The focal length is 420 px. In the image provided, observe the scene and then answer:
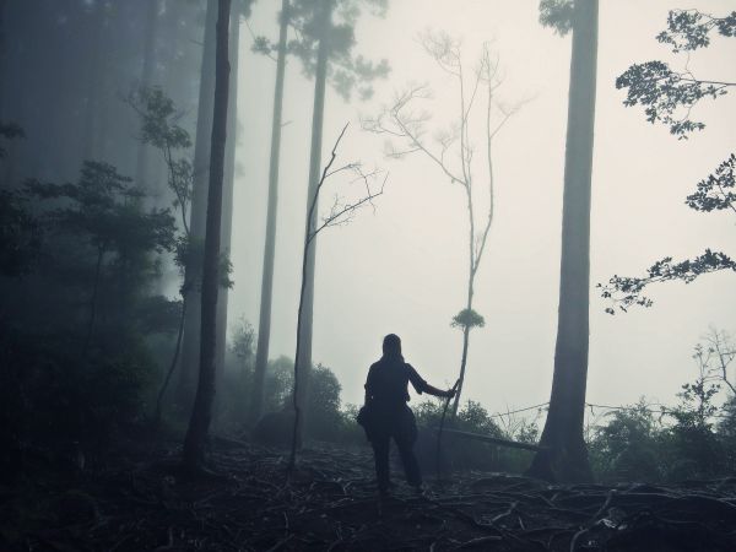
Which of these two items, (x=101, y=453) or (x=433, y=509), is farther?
(x=101, y=453)

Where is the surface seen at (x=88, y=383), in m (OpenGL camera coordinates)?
(-5.60, -2.15, -8.44)

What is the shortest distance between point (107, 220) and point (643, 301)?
12.4 m

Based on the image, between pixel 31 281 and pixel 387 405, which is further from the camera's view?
pixel 31 281

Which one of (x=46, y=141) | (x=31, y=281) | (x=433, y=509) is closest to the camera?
(x=433, y=509)

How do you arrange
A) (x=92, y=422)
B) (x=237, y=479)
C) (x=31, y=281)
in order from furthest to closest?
(x=31, y=281) > (x=92, y=422) > (x=237, y=479)

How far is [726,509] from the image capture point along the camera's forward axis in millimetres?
4625

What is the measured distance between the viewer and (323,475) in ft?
24.1

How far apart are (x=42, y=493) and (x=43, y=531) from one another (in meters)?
1.28

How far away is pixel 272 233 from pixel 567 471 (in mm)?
13297

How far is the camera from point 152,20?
79.3ft

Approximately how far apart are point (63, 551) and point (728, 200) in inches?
347

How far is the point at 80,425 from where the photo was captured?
795cm

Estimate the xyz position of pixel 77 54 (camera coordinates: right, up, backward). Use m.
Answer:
(-21.39, 16.32, -31.02)

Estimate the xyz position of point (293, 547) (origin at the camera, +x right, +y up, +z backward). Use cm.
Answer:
(-79, -289, -448)

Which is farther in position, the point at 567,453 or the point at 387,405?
the point at 567,453

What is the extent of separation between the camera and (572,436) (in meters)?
8.00

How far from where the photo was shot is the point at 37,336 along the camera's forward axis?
10023mm

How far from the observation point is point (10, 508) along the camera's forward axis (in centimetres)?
474

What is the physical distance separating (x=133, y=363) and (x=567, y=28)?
12.8m

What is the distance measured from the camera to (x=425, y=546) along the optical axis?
4.46 meters

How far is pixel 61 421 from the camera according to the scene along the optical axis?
782 cm

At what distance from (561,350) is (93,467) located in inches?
342
